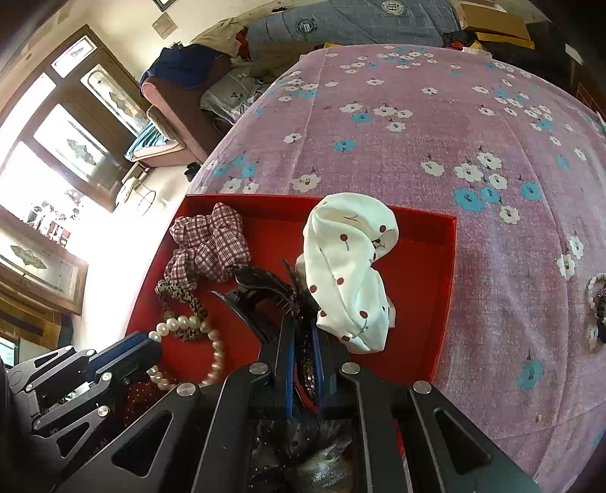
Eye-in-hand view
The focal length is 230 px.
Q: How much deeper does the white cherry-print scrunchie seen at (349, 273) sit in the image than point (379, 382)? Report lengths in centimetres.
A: How much farther the white cherry-print scrunchie seen at (349, 273) is than point (379, 382) from the camera: 2.2 cm.
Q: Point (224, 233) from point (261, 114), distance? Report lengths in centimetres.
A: The real-world distance between point (224, 233) and point (261, 114) is approximately 22.4 cm.
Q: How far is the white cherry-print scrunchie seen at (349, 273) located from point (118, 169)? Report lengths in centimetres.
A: The white cherry-print scrunchie seen at (349, 273) and point (118, 169) are 359.9 cm apart.
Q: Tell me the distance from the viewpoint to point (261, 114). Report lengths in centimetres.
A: The camera is separated from point (261, 114) by 28.7 cm.
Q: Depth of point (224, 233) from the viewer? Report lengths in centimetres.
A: Relative to the camera, point (224, 233) sits at a depth of 17.2 cm.
